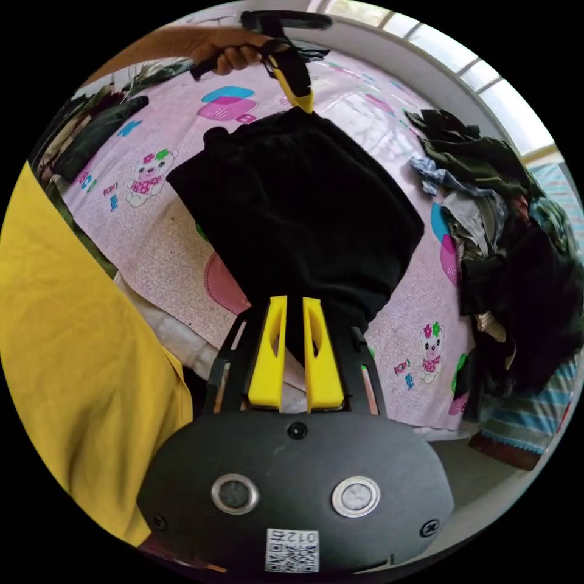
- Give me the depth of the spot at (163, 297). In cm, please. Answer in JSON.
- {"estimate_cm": 20.0}
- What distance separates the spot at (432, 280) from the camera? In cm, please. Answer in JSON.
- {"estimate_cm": 30.7}
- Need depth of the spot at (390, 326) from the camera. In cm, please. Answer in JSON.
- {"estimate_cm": 27.4}
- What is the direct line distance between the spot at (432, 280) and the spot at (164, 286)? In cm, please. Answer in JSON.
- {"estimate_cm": 50.8}
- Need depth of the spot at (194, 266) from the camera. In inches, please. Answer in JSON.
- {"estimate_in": 8.4}
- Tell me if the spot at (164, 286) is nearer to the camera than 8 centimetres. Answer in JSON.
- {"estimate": false}
